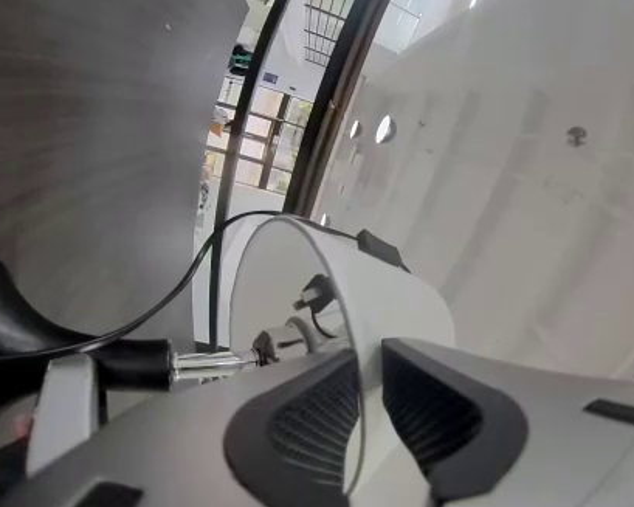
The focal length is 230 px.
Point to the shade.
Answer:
(318, 265)

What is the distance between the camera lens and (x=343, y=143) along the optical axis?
495.5cm

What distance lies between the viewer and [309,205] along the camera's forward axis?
645mm

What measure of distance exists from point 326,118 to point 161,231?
430mm

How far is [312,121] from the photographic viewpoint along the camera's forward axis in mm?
530

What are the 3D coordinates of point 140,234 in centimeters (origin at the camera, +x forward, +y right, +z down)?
(31.1, -25.9, -2.2)

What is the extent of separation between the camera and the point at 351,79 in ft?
1.504

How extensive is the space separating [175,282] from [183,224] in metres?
0.134

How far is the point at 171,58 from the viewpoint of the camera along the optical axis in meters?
0.213

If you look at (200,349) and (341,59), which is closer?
(341,59)

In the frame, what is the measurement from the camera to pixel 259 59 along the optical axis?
0.466m

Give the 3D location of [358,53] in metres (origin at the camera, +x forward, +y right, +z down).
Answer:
(0.421, 0.080, -0.458)

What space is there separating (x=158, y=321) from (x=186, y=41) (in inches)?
18.88

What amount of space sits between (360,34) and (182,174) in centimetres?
48.9

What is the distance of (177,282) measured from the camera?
1.690 ft

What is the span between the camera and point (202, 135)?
0.421 metres
